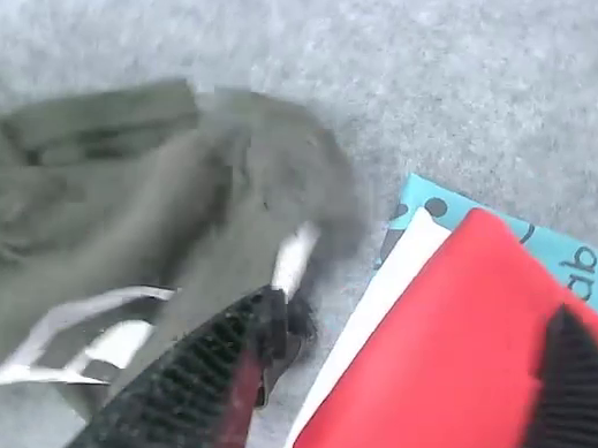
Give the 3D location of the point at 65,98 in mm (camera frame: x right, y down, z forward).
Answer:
(-100, -54, 231)

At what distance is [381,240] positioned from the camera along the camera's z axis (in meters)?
0.25

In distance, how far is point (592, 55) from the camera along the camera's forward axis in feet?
0.85

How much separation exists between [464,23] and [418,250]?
114mm

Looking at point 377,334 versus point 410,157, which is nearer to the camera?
point 377,334

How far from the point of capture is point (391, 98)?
24.9 cm

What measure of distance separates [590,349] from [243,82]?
183mm

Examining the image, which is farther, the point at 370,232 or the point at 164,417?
the point at 370,232

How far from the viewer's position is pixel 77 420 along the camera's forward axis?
9.52 inches

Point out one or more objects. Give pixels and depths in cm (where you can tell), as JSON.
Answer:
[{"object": "olive shirt", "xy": [130, 218]}, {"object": "folded red shirt", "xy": [440, 366], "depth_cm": 20.4}]

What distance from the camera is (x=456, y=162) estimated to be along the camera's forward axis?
255mm

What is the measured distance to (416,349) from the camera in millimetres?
204

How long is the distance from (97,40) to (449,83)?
16.1cm

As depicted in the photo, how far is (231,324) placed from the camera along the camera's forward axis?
11.7 cm

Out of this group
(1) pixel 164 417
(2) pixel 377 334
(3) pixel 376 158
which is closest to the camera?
(1) pixel 164 417

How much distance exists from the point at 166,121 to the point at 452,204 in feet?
0.45

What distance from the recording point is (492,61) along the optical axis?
254 mm

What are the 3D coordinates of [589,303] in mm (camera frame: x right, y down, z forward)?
(138, 38, 244)
